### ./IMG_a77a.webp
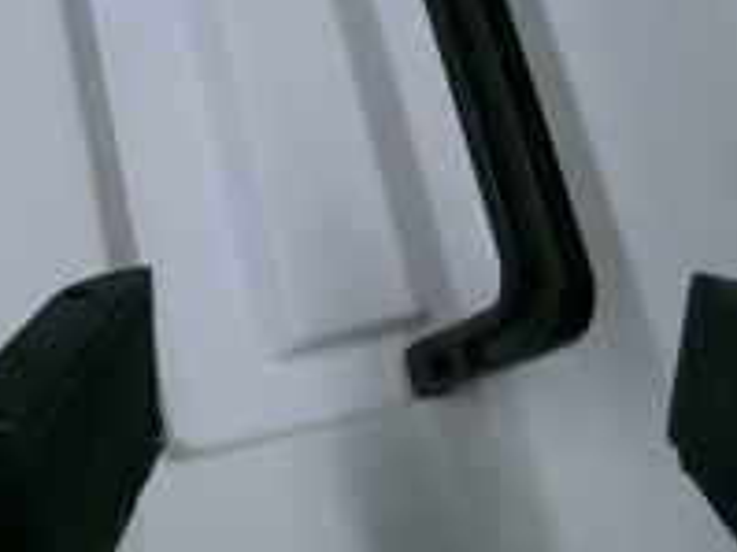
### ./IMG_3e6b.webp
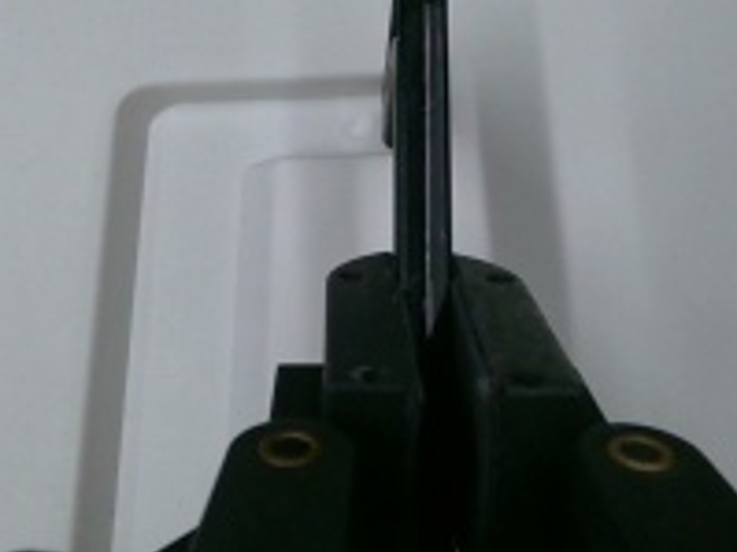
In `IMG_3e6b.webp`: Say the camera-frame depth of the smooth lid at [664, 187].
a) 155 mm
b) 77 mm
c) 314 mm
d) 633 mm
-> a
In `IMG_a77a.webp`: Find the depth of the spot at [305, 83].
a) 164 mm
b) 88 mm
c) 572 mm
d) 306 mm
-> a
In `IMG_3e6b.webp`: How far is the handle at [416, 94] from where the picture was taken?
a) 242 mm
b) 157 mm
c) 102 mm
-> c
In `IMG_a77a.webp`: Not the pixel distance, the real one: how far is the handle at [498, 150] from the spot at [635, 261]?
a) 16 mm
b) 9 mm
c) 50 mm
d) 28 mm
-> c
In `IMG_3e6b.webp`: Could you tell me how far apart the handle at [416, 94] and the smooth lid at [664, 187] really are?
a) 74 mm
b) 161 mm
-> a
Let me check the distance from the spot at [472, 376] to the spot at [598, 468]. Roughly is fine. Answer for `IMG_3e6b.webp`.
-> 16 mm.
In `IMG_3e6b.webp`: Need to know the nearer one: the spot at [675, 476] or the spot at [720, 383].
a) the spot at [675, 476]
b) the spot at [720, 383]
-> a
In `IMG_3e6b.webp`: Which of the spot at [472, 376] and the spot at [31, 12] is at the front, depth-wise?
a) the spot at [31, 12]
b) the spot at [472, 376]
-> b
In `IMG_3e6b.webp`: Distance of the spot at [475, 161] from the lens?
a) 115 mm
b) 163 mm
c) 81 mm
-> b
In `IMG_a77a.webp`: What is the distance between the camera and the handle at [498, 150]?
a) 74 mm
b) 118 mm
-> b
